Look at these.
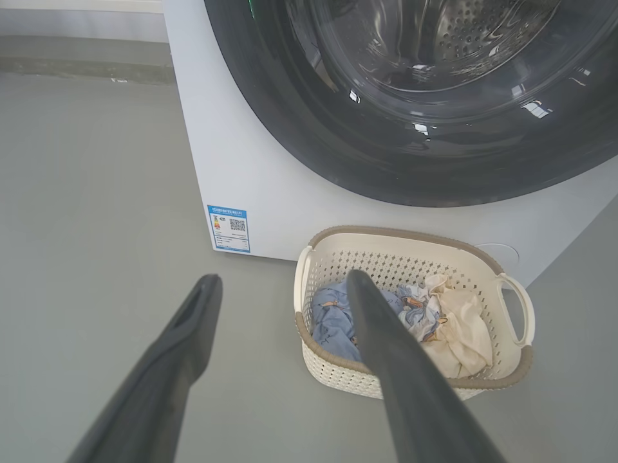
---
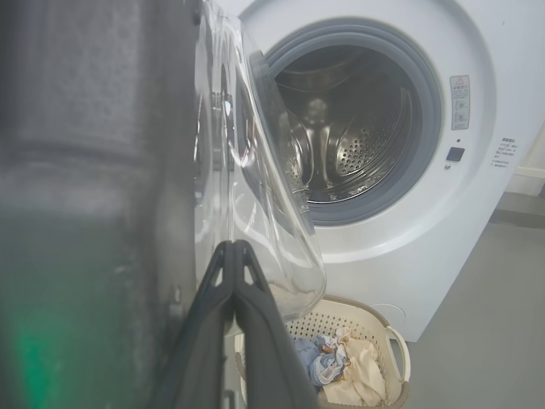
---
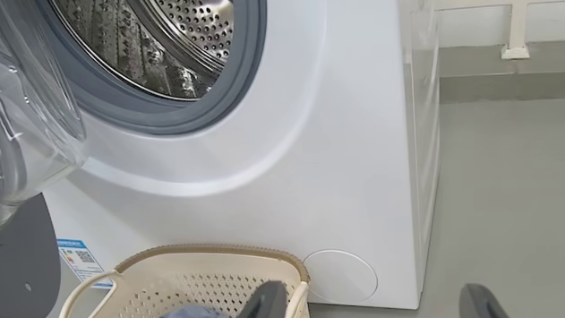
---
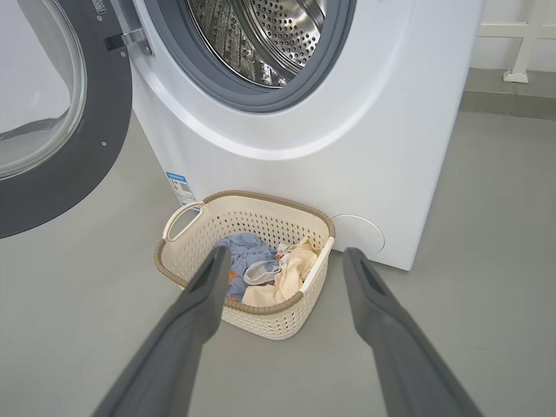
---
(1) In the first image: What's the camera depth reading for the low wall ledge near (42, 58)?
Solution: 989 millimeters
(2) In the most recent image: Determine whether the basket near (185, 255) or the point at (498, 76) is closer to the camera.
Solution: the basket near (185, 255)
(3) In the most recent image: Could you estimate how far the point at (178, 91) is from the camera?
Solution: 512 millimeters
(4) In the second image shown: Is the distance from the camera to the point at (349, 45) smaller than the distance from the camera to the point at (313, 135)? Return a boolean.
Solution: true
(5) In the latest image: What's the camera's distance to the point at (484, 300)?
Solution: 474 millimeters
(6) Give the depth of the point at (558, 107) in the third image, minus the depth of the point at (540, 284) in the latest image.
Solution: 533 millimeters
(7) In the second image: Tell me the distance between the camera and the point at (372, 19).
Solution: 381 millimeters
